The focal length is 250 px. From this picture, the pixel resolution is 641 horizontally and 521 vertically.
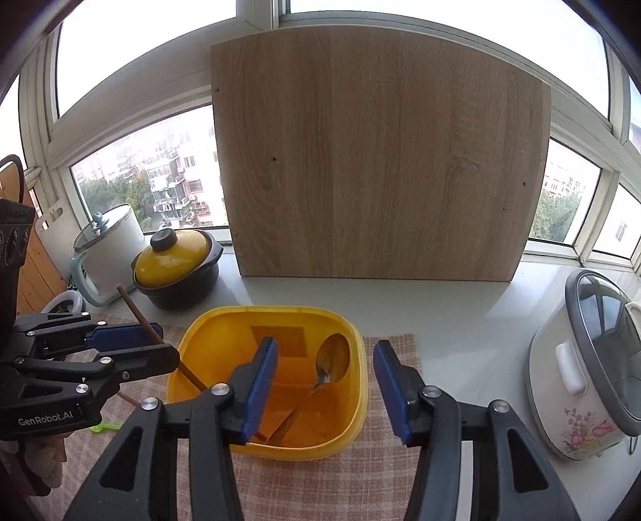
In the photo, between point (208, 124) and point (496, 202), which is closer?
point (496, 202)

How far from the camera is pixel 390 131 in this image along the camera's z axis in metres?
0.284

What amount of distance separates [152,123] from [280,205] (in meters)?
0.360

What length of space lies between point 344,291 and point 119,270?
45.8 centimetres

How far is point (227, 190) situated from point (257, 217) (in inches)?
2.58

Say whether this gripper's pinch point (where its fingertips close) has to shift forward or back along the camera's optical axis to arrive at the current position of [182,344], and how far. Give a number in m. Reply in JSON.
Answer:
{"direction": "forward", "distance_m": 0.046}

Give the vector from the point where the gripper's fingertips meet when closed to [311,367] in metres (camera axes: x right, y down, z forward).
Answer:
(-0.012, 0.057, 0.120)

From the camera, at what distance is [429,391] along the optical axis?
2.88 inches

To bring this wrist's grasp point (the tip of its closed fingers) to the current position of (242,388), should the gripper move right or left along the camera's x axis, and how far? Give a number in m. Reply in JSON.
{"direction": "left", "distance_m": 0.031}

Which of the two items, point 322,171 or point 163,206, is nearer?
point 322,171

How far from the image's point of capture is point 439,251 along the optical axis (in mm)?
388

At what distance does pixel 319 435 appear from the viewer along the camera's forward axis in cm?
23.9

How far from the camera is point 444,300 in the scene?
1.270 feet

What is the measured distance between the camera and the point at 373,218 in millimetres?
365

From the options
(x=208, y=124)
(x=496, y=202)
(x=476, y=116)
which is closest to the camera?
(x=476, y=116)

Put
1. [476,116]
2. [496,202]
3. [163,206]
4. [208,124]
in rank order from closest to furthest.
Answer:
1. [476,116]
2. [496,202]
3. [208,124]
4. [163,206]

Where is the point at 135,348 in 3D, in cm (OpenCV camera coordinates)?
(-10.7, 4.0, 10.7)

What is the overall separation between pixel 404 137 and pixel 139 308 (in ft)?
1.798

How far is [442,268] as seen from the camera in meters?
0.408

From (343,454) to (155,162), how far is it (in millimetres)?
656

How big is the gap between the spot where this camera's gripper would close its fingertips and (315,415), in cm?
17.7

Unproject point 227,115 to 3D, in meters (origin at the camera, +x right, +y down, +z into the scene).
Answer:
(-0.137, -0.236, 0.280)

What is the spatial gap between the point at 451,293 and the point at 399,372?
37.1cm

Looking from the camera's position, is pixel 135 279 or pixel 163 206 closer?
pixel 135 279

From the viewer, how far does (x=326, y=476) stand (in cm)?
20.3

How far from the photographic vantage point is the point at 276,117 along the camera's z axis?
0.282m

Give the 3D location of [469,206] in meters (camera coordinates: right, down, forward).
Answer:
(0.238, -0.116, 0.335)
